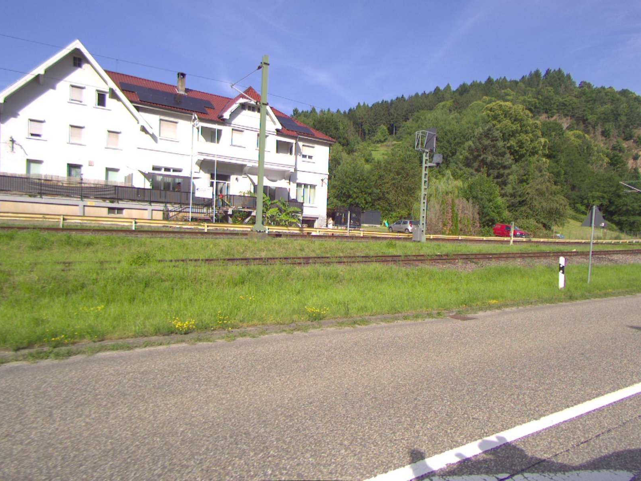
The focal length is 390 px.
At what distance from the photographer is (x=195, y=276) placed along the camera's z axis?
29.1 ft

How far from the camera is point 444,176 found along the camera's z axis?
197ft

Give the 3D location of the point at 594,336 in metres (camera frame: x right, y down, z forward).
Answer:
(4.49, 1.52, 6.60)

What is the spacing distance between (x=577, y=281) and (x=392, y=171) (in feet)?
160

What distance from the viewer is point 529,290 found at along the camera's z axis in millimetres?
10876

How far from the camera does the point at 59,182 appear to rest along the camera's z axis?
24.5 m

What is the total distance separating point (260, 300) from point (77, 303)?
10.5ft

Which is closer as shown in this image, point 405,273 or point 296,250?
point 405,273

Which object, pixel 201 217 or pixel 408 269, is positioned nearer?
pixel 408 269

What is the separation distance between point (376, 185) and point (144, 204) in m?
39.3

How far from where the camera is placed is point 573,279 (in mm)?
13003

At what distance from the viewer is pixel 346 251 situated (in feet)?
53.8

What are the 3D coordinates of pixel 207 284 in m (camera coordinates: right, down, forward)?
(-2.48, 0.92, 8.56)

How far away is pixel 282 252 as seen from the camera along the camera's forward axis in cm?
1427

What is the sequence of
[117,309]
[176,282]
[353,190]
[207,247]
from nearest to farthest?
1. [117,309]
2. [176,282]
3. [207,247]
4. [353,190]

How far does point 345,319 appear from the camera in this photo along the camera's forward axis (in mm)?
7018

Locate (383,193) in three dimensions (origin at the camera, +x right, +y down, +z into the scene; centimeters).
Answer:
(994, -714, 6285)

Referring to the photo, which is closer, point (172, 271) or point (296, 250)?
point (172, 271)

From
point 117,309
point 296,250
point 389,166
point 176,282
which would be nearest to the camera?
point 117,309

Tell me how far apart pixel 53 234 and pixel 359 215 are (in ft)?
151

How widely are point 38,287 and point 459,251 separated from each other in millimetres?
16477

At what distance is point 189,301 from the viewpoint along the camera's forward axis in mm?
7312

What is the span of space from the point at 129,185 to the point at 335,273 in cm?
2132
